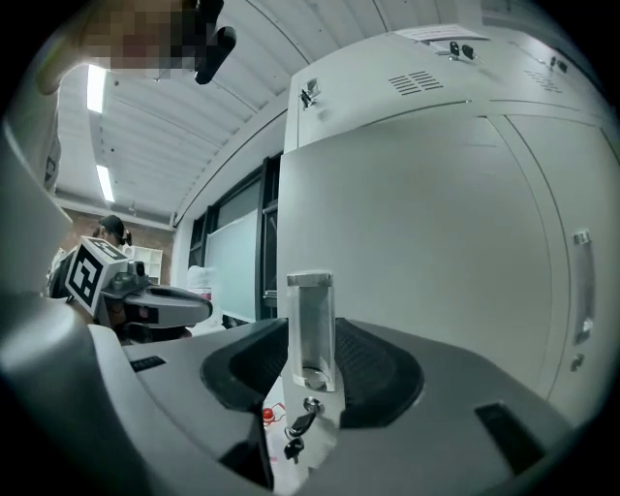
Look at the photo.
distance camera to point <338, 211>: 154 millimetres
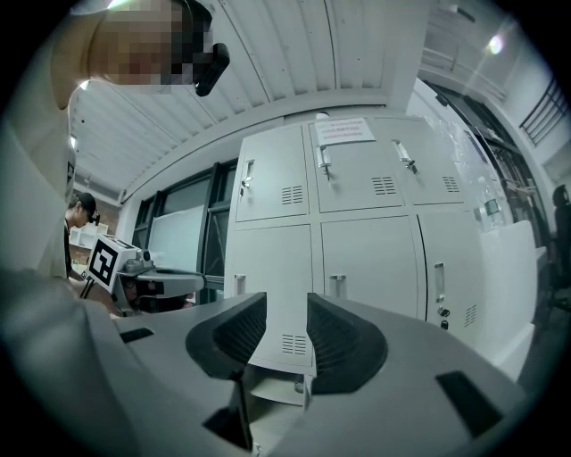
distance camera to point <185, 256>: 1495 millimetres
